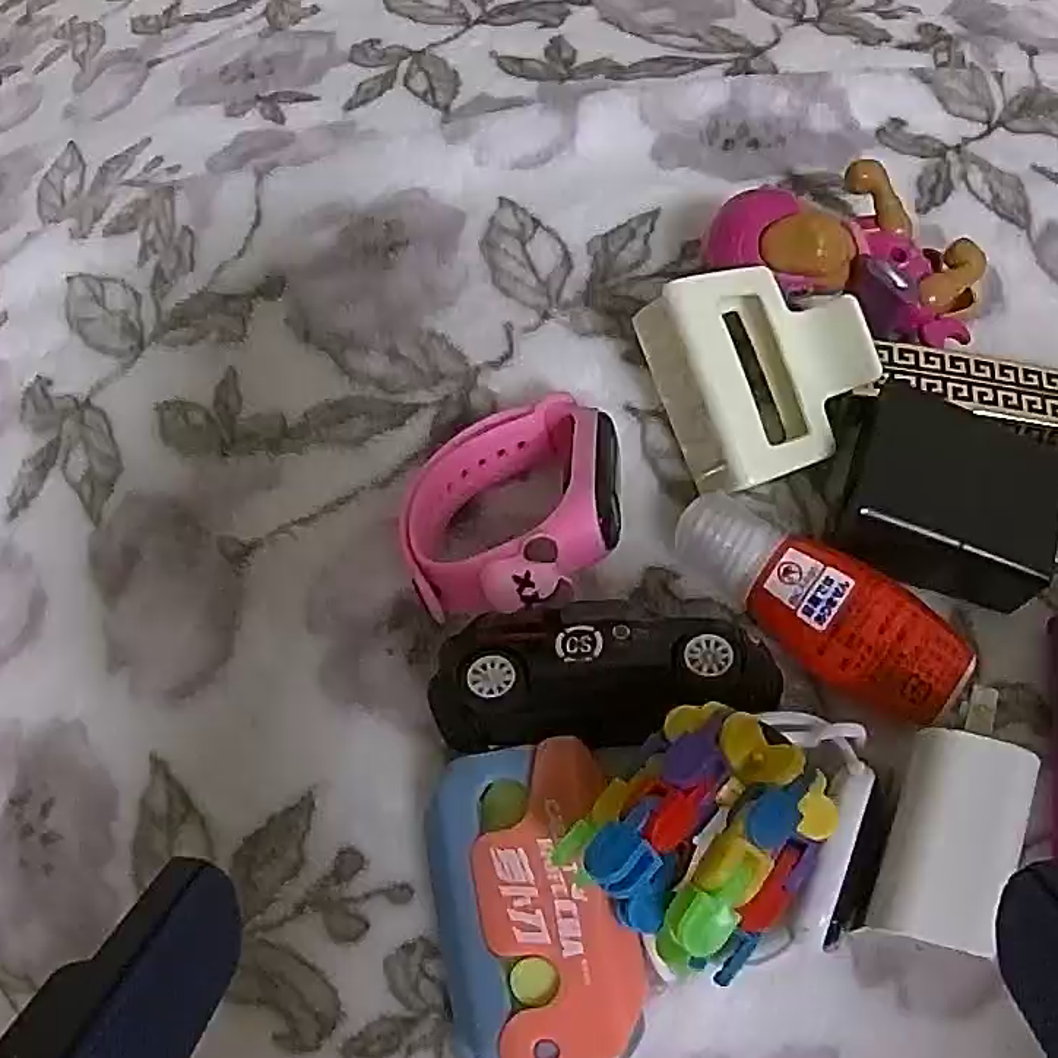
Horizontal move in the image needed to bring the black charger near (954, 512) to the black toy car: left.
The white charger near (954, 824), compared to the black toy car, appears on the right side in the image.
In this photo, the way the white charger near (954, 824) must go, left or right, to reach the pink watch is left.
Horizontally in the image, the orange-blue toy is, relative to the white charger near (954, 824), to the left.
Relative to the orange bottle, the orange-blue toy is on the left in the image.
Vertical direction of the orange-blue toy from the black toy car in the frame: down
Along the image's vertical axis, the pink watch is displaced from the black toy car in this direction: up.
